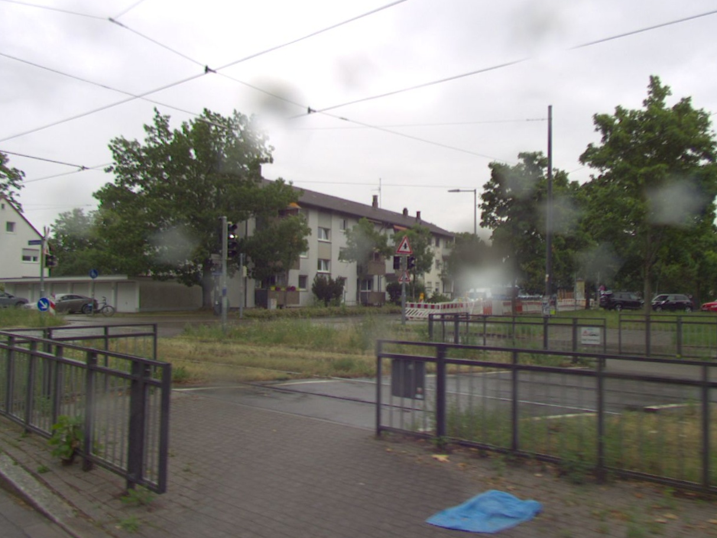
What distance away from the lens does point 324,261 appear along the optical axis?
5339 cm

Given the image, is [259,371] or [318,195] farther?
[318,195]

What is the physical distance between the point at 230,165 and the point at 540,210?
59.6ft

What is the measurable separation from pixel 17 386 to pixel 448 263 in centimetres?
5605

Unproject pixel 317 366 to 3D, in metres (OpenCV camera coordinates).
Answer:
(-0.77, 1.81, 11.33)

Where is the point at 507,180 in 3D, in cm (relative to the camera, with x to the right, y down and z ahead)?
(810, -468, 3188)

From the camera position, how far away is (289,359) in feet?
43.2

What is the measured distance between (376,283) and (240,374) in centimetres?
5064

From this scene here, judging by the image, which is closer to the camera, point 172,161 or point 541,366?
point 541,366

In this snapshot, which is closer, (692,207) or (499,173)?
(692,207)

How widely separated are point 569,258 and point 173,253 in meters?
24.4

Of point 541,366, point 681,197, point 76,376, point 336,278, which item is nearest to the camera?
point 76,376

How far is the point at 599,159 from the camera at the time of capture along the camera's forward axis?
23.3m

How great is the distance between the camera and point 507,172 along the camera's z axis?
32493mm

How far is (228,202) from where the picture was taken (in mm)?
37916

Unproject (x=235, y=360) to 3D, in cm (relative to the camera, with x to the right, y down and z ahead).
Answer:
(-262, 191, 1264)

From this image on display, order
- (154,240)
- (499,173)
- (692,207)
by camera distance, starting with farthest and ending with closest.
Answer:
(154,240) > (499,173) > (692,207)

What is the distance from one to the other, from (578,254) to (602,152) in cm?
1363

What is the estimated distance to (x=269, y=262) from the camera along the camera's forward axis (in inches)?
1479

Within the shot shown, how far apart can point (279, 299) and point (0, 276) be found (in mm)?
33062

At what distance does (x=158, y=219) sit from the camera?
3619 cm

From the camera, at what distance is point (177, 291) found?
4445 centimetres

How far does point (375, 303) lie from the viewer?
57.9 m
